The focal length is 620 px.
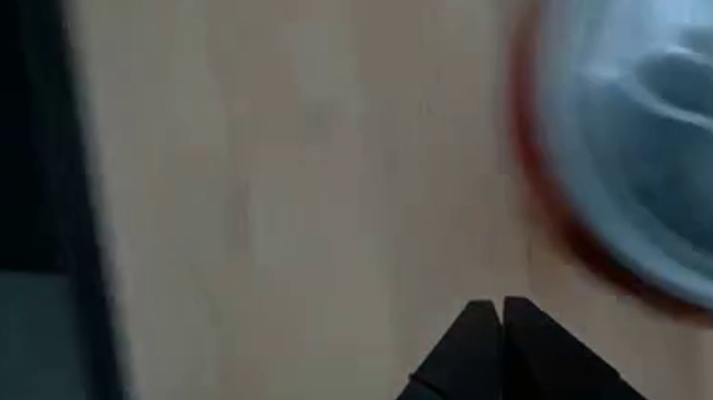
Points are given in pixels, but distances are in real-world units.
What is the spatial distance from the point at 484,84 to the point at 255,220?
0.090 metres

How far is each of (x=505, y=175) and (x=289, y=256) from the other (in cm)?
7.8

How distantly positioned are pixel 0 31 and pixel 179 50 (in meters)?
0.074

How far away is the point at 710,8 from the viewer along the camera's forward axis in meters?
0.161

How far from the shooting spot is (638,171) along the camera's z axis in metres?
0.166

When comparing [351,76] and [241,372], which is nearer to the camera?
[351,76]

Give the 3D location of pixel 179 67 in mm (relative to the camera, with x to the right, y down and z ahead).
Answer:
(-60, -46, 221)

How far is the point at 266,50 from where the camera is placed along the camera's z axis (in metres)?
0.210

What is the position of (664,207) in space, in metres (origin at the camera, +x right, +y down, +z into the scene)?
(0.087, 0.002, 0.165)

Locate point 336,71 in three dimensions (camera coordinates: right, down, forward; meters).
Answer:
(-0.006, -0.042, 0.203)

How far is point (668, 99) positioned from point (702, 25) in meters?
0.023

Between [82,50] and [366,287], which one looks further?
[82,50]

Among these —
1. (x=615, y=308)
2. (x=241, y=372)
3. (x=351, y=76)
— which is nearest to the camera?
(x=615, y=308)

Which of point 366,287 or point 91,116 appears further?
point 91,116

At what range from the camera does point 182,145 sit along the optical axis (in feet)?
0.730

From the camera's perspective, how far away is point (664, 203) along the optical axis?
0.165 metres

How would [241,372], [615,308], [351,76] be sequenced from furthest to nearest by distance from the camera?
1. [241,372]
2. [351,76]
3. [615,308]

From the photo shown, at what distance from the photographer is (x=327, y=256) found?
20.9 cm

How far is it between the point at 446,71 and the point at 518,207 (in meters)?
0.048

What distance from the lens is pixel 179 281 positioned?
0.227m

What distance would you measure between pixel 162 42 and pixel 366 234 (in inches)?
3.87

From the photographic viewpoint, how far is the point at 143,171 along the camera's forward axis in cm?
22.8

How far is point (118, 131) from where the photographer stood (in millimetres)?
230
